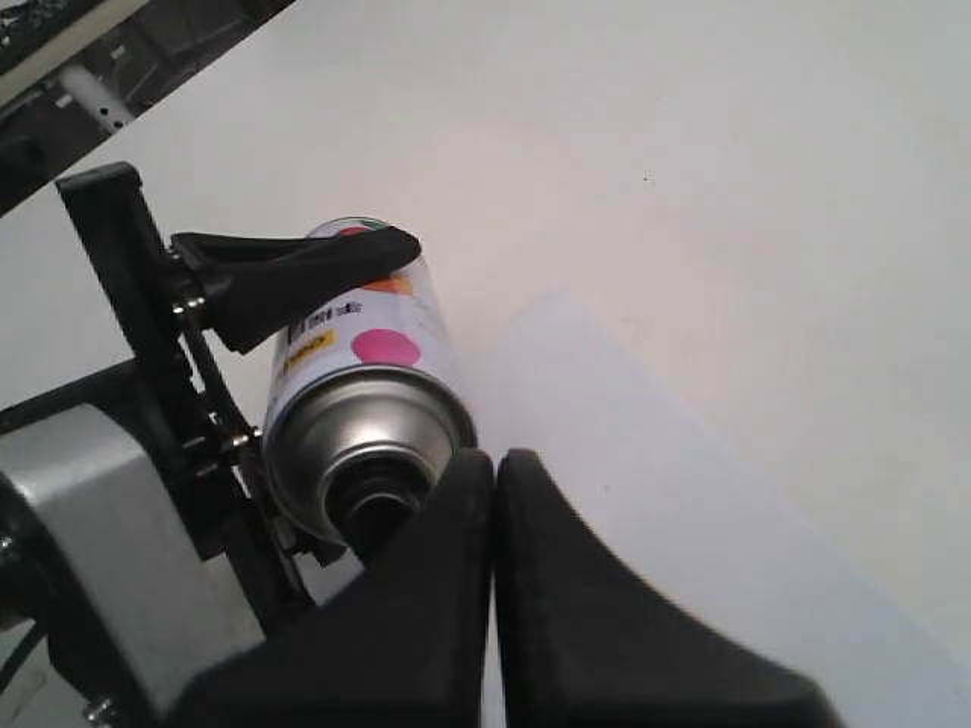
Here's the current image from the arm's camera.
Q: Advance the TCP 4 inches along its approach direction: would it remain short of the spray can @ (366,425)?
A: No
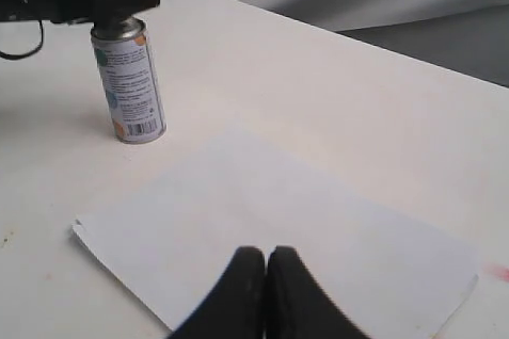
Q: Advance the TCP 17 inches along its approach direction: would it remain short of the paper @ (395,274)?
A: No
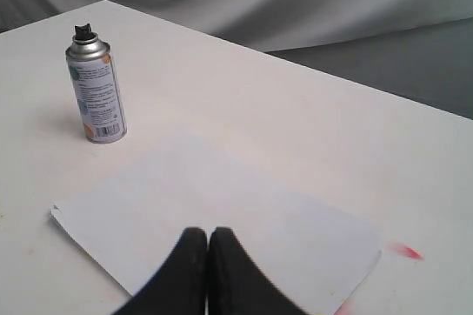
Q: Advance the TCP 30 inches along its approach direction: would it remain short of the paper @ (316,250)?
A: No
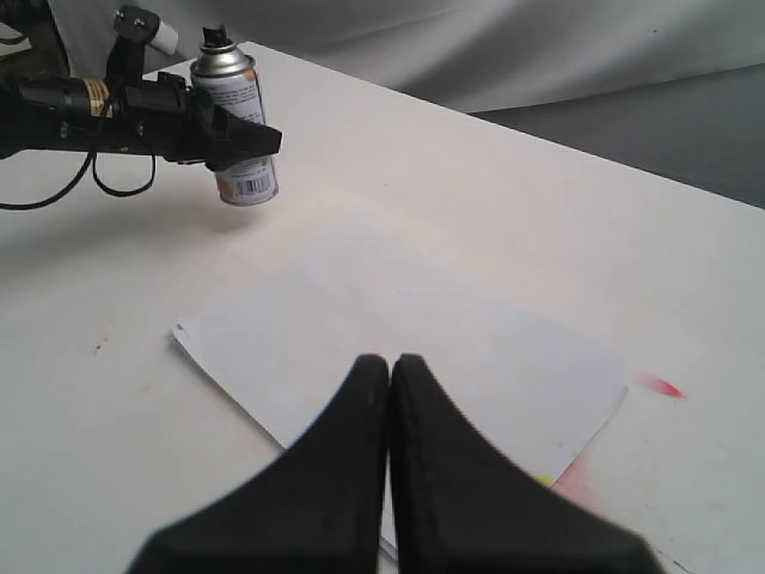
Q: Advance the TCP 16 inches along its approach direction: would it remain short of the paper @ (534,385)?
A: No
